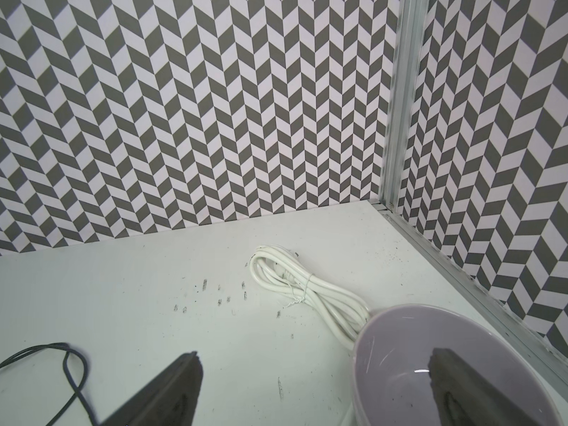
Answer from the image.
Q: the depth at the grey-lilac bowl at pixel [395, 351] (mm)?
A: 185 millimetres.
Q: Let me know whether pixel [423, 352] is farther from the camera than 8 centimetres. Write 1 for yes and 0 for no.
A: 1
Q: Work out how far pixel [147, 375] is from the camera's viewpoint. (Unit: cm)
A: 22.8 centimetres or so.
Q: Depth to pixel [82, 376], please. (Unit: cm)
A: 23.4 centimetres or so.
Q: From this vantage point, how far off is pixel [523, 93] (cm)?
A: I'd say 26.0 centimetres.
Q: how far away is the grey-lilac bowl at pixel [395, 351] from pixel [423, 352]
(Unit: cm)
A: Around 2.4 centimetres.
